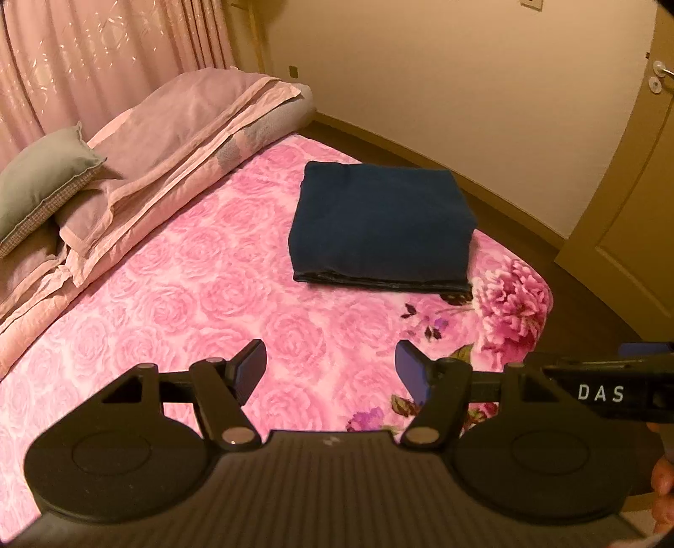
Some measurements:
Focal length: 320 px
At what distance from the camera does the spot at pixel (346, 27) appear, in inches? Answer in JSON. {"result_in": 48.3}
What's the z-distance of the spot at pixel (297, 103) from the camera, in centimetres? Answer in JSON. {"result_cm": 77.8}
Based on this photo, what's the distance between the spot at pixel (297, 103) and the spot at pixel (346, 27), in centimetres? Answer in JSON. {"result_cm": 89.3}
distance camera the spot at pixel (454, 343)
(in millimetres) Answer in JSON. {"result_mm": 438}
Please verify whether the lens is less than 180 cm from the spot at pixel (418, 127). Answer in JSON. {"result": true}
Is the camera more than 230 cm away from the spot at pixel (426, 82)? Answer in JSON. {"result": false}
